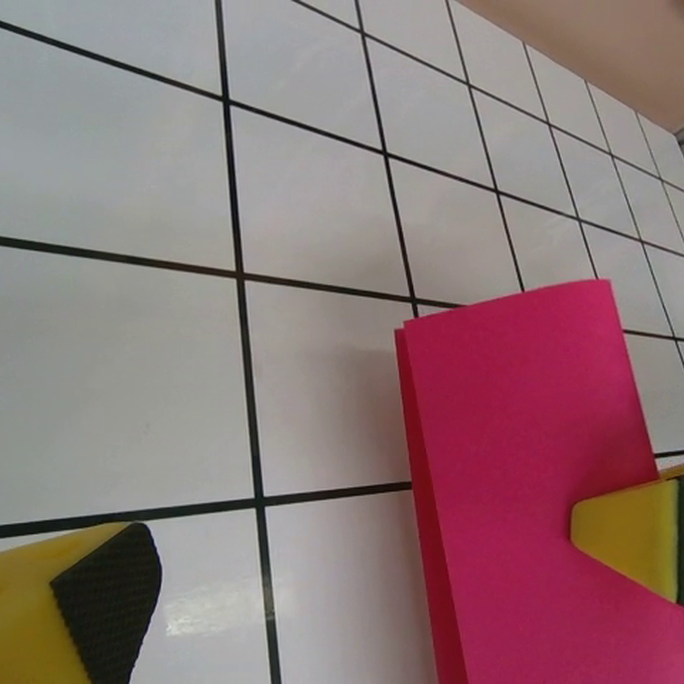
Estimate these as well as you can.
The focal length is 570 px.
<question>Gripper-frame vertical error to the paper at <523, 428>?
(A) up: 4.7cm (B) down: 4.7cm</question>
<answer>B</answer>
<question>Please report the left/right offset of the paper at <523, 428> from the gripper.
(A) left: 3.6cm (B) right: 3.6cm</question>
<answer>B</answer>
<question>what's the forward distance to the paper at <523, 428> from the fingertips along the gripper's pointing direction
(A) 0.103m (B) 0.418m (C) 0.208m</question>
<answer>A</answer>
